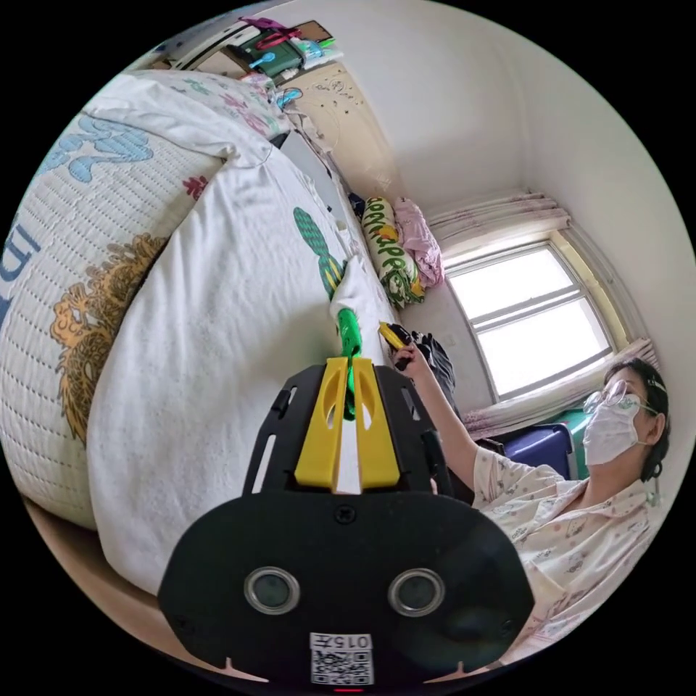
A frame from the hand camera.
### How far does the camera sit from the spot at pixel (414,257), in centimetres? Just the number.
215.0

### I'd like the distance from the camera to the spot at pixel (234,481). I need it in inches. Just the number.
6.3

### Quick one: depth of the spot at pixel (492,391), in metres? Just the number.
1.978

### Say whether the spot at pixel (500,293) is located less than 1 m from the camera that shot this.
No.

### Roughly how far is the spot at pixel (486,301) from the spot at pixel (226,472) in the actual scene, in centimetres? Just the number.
341.5

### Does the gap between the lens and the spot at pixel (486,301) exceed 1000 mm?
Yes.

